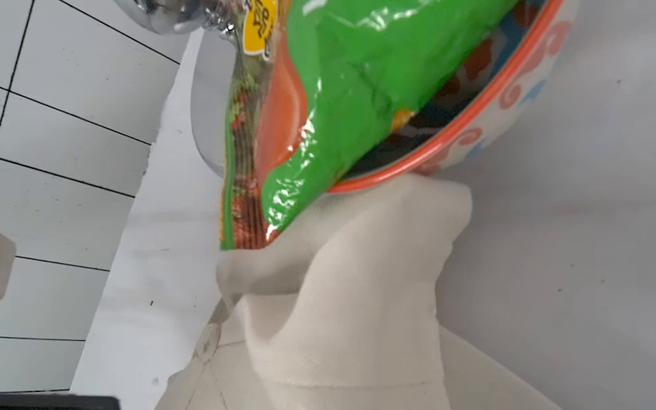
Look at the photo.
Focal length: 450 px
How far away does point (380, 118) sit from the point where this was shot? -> Roughly 10.4 cm.
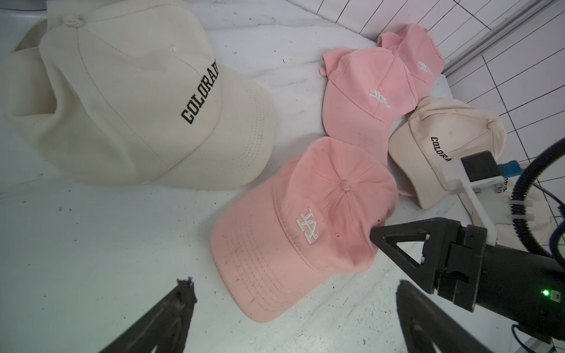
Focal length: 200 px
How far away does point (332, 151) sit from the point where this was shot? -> Roughly 26.0 cm.
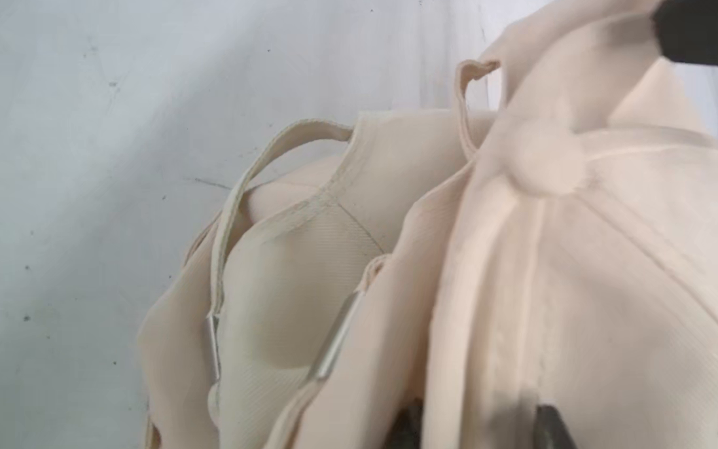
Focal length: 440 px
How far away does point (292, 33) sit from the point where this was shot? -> Roughly 24.6 cm.
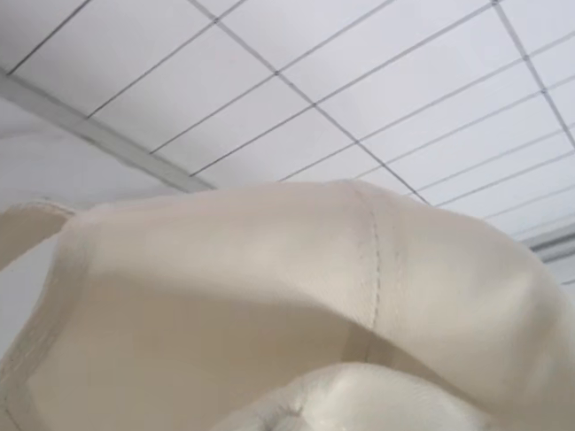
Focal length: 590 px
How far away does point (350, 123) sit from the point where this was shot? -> Roughly 56.6 cm.
